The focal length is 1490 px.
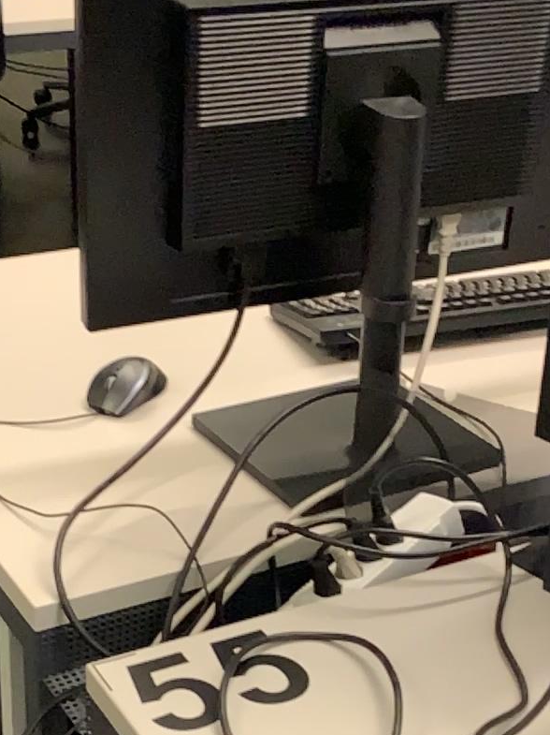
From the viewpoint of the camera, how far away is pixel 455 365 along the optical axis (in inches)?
69.9

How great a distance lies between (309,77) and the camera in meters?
1.42

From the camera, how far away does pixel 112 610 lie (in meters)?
1.30

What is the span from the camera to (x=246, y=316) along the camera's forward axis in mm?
1881

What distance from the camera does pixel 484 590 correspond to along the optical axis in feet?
4.33

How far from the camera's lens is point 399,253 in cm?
143

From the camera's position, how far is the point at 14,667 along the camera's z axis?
1.48 m

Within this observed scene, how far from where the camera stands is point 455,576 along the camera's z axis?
135cm
